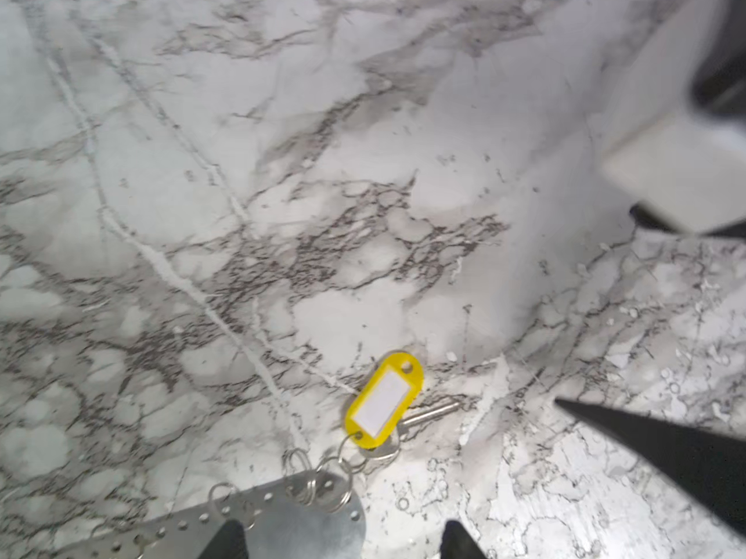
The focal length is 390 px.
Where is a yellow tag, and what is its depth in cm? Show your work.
Pixel: (375, 412)
Edge pixels: (354, 442), (414, 357)
Span in pixels = sqrt((414 - 354)**2 + (442 - 357)**2) = 104 px
Actual span ~ 4.9 cm
Distance from the camera = focal length * actual span / span in pixels = 390 * 4.9 / 104 = 18.4 cm
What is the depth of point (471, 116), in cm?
22.4
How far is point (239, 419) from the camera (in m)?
0.19
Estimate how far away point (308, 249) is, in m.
0.21
